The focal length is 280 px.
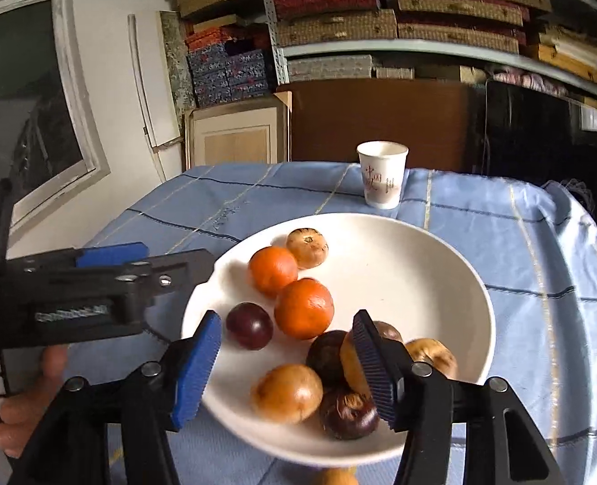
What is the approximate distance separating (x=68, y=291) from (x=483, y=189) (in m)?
0.527

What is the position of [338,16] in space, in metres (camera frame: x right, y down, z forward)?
(0.177, -0.947, 0.868)

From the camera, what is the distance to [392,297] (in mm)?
246

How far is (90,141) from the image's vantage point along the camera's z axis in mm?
1024

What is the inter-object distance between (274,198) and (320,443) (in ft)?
1.246

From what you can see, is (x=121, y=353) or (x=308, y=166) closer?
(x=121, y=353)

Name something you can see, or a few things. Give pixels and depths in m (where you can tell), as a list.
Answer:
- dark plum [249, 326]: 0.198 m
- paper cup [382, 174]: 0.357 m
- blue tablecloth [556, 263]
- white plate [444, 254]: 0.246 m

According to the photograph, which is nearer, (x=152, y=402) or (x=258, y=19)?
(x=152, y=402)

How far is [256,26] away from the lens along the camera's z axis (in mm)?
1367

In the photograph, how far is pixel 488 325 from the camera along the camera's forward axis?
0.168 metres

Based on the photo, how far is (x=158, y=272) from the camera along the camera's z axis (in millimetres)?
115

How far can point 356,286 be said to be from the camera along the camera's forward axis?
265 mm

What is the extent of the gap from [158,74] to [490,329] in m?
1.683

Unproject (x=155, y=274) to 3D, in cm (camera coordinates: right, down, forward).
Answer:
(-6.4, 1.4, 11.2)

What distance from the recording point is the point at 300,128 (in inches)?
48.21

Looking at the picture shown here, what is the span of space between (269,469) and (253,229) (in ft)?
0.993

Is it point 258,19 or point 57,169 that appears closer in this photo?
point 57,169

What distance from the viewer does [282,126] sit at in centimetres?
119.5
